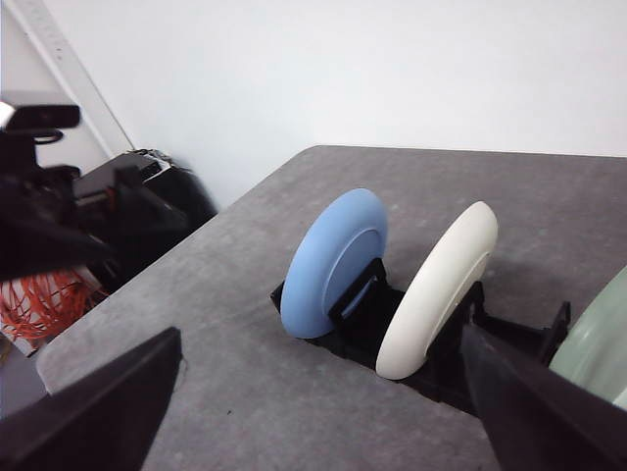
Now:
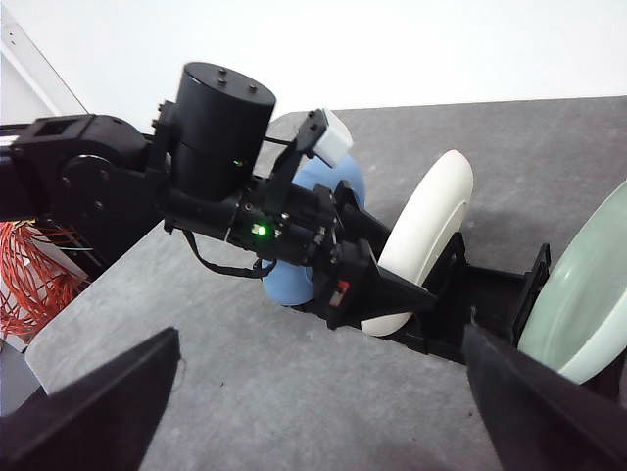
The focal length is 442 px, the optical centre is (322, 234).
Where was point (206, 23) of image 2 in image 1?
[244, 55]
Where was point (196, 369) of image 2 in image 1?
[204, 393]
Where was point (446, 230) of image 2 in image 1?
[467, 280]
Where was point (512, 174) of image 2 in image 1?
[535, 226]
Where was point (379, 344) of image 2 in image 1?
[390, 387]
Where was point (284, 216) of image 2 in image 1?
moved
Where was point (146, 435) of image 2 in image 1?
on the gripper
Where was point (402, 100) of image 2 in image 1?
[428, 143]
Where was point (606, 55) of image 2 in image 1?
out of view
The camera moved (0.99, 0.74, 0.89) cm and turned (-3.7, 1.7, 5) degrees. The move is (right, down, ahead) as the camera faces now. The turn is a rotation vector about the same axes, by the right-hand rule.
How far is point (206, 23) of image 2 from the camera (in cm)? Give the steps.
In image 1: (244, 55)
Lens distortion: small
With the camera's turn undone = (244, 55) rotated by (3.7, -1.7, -5) degrees = (211, 28)
Disparity in x = 211 - 206 = 5 px, too small to triangulate
Estimated depth: about 104.4 cm
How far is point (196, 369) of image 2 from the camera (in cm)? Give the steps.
In image 1: (204, 393)
Lens distortion: small
With the camera's turn undone = (204, 393) rotated by (3.7, -1.7, -5) degrees = (205, 373)
Disparity in x = 205 - 196 = 9 px, too small to triangulate
Estimated depth: about 58.2 cm
